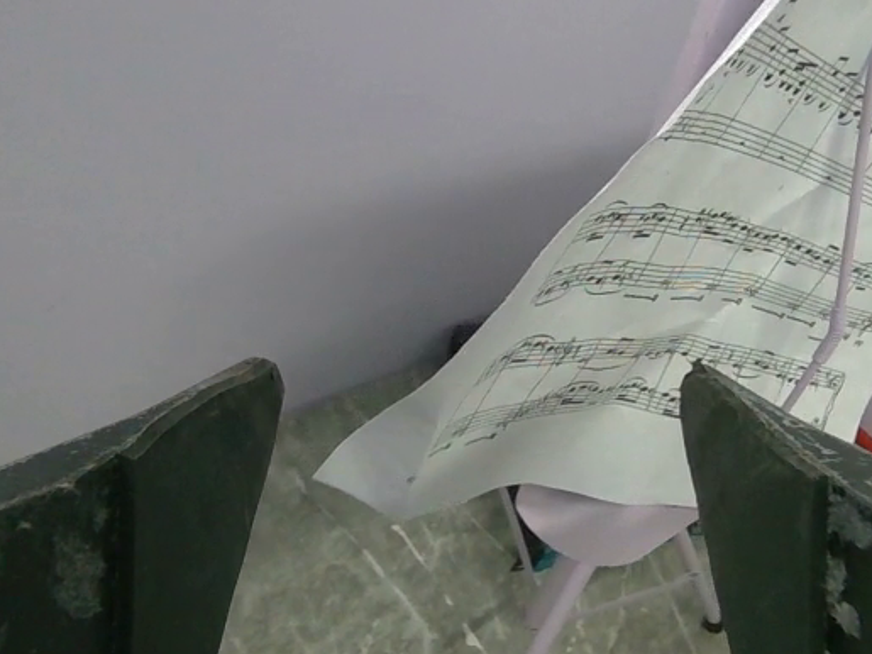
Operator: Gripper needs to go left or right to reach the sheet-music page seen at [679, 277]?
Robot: Right.
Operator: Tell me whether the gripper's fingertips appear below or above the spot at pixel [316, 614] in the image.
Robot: Above.
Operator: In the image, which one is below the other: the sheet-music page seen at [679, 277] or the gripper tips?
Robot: The gripper tips.
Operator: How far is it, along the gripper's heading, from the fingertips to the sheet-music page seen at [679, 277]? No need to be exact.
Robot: 2 inches.
